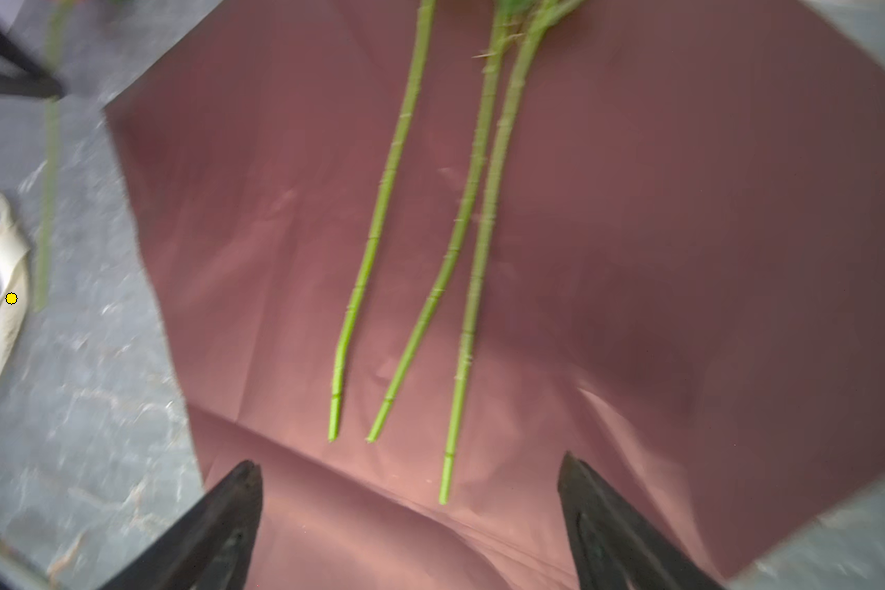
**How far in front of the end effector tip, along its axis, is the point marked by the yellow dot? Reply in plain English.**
Looks like 232mm.

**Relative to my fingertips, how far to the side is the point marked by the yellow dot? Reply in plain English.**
Roughly 376mm left.

